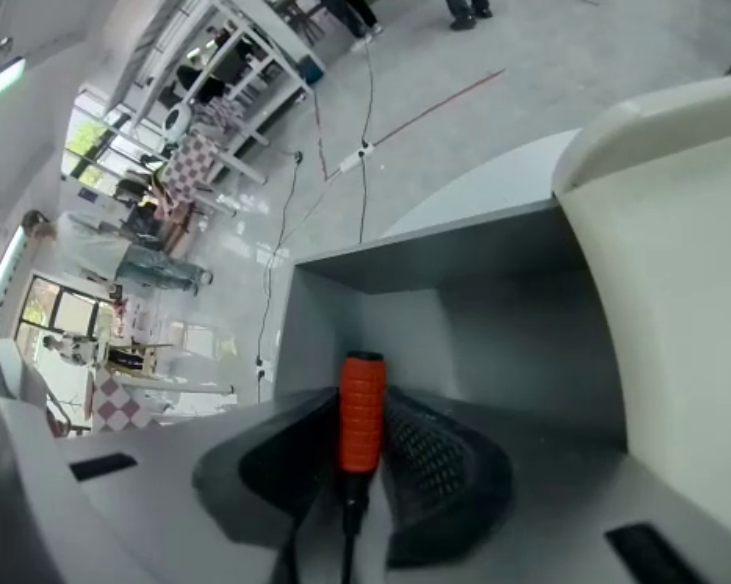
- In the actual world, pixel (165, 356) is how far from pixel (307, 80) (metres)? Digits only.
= 3.660
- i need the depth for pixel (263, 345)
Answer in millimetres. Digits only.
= 1304
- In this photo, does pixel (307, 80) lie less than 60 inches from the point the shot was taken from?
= No
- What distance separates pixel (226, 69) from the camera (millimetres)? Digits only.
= 1849
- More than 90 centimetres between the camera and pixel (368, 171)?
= Yes
